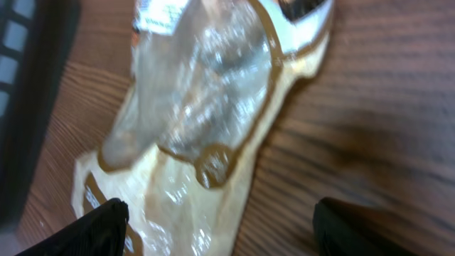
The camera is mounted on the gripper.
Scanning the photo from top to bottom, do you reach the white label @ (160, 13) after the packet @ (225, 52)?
no

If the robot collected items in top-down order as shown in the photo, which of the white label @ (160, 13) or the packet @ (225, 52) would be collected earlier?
the white label

